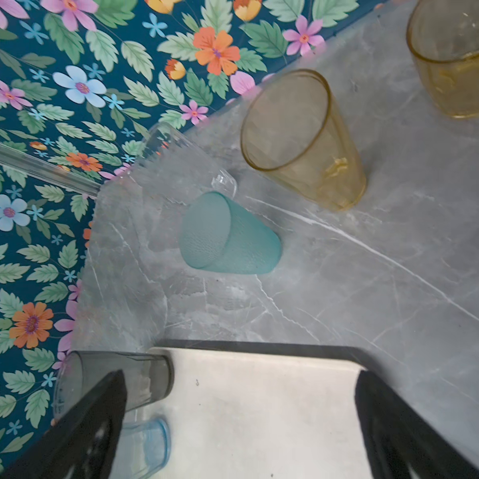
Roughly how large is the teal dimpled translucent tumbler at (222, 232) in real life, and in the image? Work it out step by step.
True size ≈ 12.6 cm
Edges: (181, 225), (281, 244)
Apparent size = √((281 - 181)² + (244 - 225)²) = 102 px
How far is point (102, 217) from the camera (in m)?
0.740
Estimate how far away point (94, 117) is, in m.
0.580
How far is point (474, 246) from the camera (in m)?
0.230
